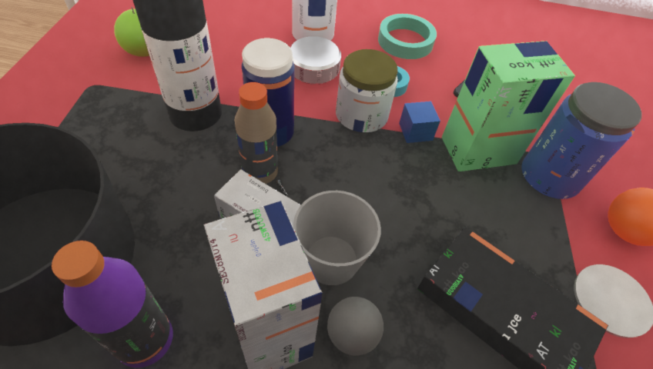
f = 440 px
1. what is distance of the bottle at (x=256, y=133) to the camera
Give it in millimetres. Roughly is fine.
495 millimetres
2. Tell me how far it is between the bottle at (x=256, y=133) and the box at (x=267, y=286). Give it in millimetres. Roughly is fine.
228 millimetres
3. Can you estimate how far the jar at (x=581, y=139) is from the point at (x=98, y=202)? Give it in millimetres. Roughly is fine.
521 millimetres
4. Does the jar at (x=581, y=139) lie farther from the camera than the box at (x=267, y=286)? (Y/N)
Y
5. Please tell me the depth of the cup at (x=336, y=234) as seen from the camera. Give it in millimetres. Roughly is fine.
526 millimetres
6. Can you tell if the point at (x=282, y=184) is closer to the camera than the point at (x=44, y=285)? (Y/N)
N
